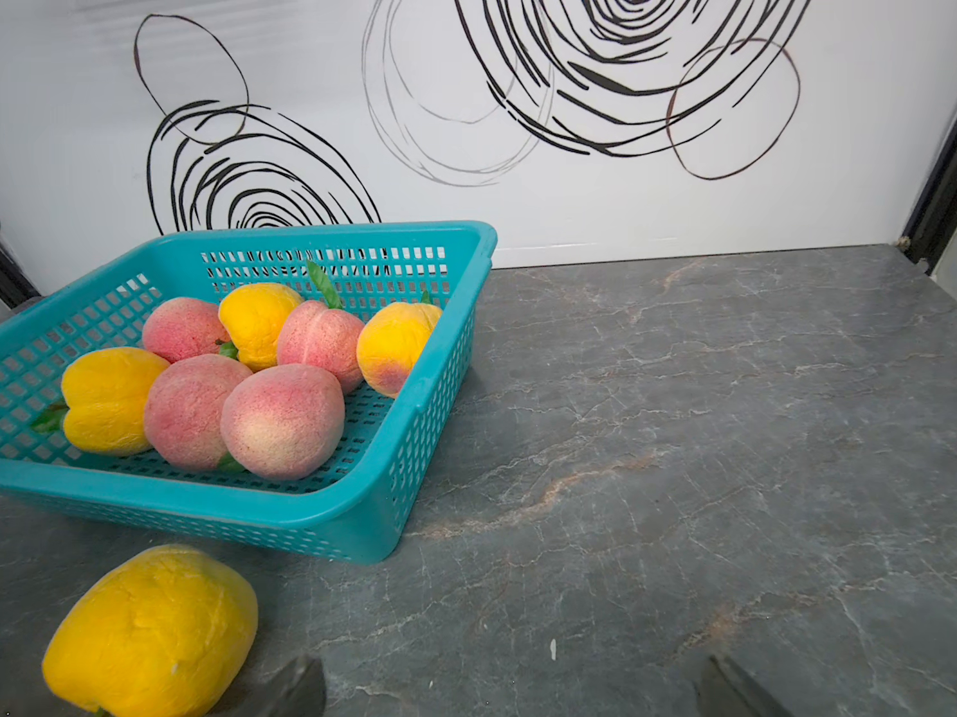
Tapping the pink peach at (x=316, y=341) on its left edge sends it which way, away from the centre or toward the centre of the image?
toward the centre
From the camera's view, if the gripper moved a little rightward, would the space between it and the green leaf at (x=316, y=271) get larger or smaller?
larger
